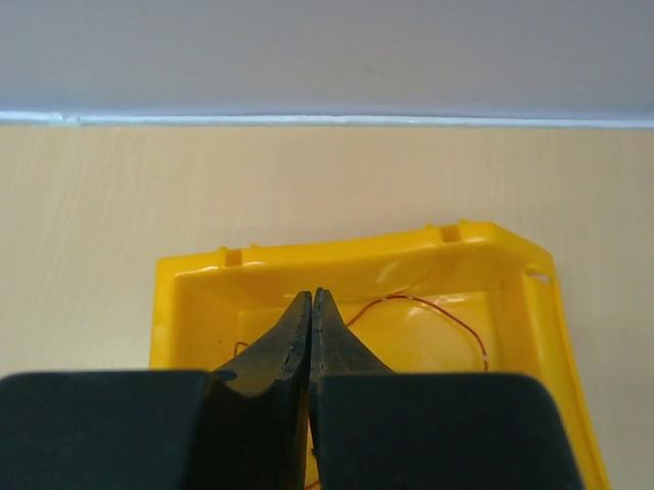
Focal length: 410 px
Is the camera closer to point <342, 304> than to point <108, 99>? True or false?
true

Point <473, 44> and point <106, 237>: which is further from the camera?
The farther one is point <106, 237>.

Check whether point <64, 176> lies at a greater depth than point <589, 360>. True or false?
true

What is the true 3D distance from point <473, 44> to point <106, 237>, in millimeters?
Best guess: 256 mm.

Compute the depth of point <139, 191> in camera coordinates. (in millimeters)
Point <139, 191> sits about 285 mm away.

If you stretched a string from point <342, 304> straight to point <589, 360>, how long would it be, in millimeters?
About 133 mm apart.

